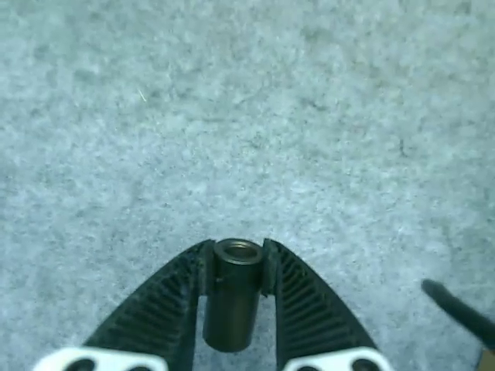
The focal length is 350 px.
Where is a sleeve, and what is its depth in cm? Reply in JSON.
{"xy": [234, 301], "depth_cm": 10.9}
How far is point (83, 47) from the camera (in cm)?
15.5
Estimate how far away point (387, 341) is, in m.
0.165
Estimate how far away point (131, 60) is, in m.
0.154
